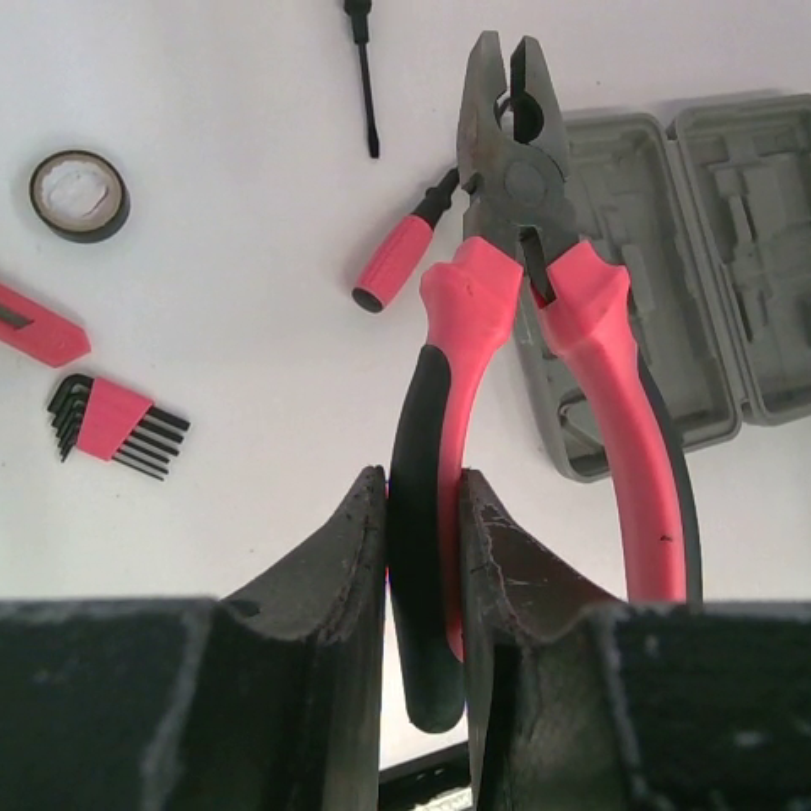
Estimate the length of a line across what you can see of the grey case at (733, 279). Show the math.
Real size ≈ 19.8 cm
Edges: (685, 112), (774, 422)
Size in the image = √((774 − 685)² + (422 − 112)²) = 323 px
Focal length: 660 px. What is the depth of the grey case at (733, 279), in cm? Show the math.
Distance from the camera = focal length × real size ÷ size in the image = 660 × 19.8 ÷ 323 = 40.5 cm
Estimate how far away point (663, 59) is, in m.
0.428
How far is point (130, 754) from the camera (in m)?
0.029
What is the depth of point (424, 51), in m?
0.382
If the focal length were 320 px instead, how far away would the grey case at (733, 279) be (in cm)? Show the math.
Distance from the camera = focal length × real size ÷ size in the image = 320 × 19.8 ÷ 323 = 19.6 cm
